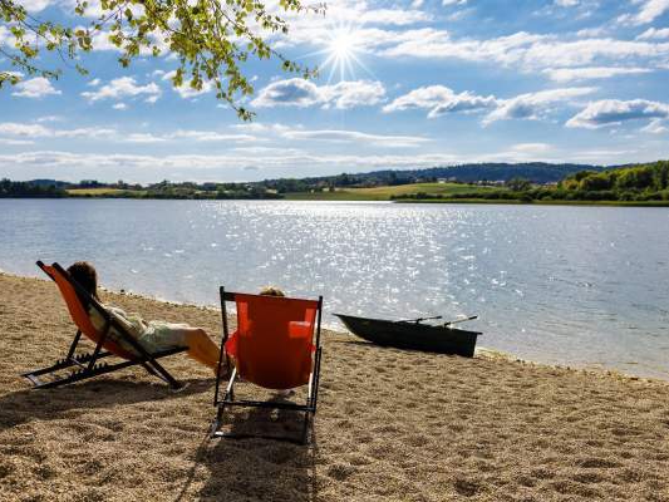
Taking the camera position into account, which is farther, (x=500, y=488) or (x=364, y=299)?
(x=364, y=299)

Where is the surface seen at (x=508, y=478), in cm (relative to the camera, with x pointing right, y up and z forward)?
(143, -187, 481)

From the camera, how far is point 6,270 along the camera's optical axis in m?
32.6

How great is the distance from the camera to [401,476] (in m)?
4.76

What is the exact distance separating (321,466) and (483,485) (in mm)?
1309

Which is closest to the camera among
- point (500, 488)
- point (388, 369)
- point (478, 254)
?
point (500, 488)

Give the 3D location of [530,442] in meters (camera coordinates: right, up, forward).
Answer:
(1.94, -1.90, 5.82)

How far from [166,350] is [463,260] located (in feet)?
129

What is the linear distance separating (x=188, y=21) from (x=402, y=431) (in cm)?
484

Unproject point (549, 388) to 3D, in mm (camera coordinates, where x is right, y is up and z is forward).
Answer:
(3271, -2096, 8924)

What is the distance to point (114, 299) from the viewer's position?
1984 centimetres

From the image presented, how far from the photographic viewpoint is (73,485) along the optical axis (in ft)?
13.6

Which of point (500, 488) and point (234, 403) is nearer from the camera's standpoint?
point (500, 488)

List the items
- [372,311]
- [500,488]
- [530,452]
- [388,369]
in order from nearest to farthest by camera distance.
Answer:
[500,488], [530,452], [388,369], [372,311]

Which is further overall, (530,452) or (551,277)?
(551,277)

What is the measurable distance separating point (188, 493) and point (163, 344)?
2988mm

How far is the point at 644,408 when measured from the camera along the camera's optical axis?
7.69 m

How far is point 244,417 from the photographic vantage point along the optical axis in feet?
20.1

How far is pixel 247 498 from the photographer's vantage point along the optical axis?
417 cm

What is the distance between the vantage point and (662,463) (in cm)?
533

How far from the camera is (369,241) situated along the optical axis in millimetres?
67724

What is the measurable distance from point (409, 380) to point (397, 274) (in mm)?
27824

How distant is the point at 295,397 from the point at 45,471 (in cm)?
322
